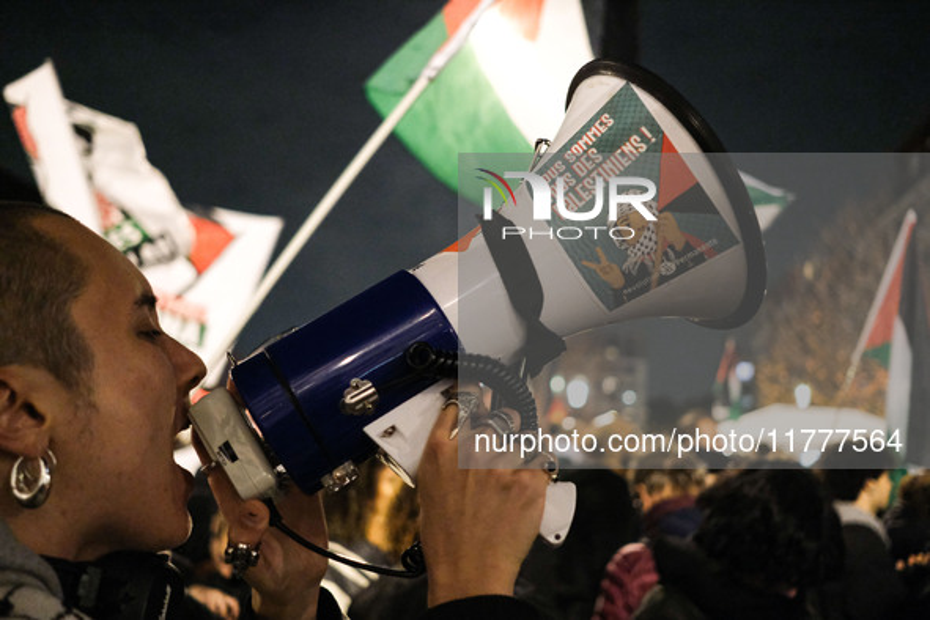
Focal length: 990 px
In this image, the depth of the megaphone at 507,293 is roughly 56cm.
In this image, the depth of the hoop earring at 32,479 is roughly 48cm.
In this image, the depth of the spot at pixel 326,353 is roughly 54cm.
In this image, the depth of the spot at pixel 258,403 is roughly 54cm.
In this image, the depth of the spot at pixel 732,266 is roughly 56cm.
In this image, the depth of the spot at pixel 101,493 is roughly 50cm.
